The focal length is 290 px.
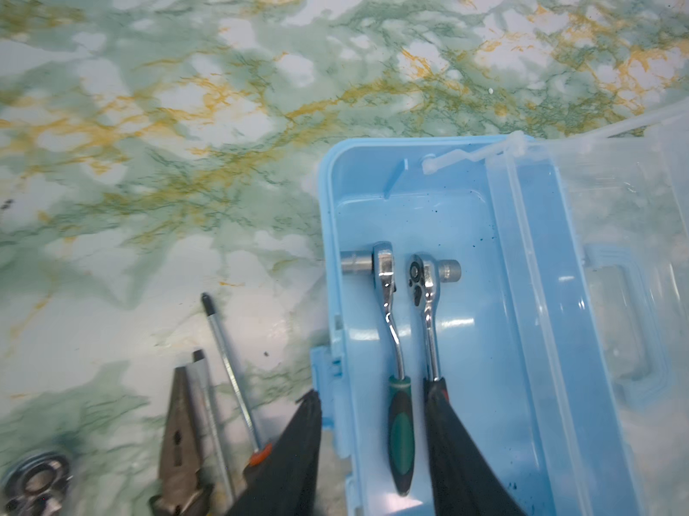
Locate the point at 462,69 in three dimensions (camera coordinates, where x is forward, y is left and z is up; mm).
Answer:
(259, -114, 170)

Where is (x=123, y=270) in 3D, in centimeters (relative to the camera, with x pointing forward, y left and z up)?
(21.0, 14.5, -0.7)

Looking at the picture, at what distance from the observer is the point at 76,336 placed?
0.20 meters

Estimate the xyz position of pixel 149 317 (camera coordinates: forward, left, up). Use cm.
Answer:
(20.7, 12.7, -3.5)

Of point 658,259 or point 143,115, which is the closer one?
point 143,115

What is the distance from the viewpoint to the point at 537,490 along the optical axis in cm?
21.2

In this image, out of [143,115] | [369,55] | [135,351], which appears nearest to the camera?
[135,351]

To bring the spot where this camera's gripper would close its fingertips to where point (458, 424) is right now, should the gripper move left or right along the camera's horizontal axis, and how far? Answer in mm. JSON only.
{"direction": "right", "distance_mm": 22}

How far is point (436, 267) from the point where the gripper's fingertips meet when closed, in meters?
0.13

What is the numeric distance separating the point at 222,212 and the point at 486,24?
12.00 inches

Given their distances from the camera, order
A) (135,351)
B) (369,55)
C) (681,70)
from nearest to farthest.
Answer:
(135,351) → (369,55) → (681,70)

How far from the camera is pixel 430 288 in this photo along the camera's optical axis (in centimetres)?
20.1

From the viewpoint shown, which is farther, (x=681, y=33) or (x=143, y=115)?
(x=681, y=33)

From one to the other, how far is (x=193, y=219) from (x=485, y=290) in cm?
23.0

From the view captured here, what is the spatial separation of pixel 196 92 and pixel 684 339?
47.3cm

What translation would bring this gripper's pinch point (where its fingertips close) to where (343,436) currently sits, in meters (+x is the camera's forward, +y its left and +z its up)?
(0.044, 0.009, -0.032)

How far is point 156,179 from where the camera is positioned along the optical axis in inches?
8.63

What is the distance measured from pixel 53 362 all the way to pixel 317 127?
0.23m

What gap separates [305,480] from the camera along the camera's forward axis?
79mm

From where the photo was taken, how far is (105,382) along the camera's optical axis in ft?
0.66

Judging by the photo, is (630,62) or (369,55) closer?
(369,55)

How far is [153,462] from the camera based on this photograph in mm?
198

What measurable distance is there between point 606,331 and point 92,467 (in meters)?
0.38

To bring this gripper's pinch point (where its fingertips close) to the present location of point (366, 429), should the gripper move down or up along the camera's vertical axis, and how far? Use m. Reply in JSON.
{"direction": "down", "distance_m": 0.065}

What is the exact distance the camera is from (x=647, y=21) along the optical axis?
29.7 centimetres

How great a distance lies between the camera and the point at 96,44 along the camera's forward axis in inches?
8.99

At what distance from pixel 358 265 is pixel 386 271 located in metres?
0.02
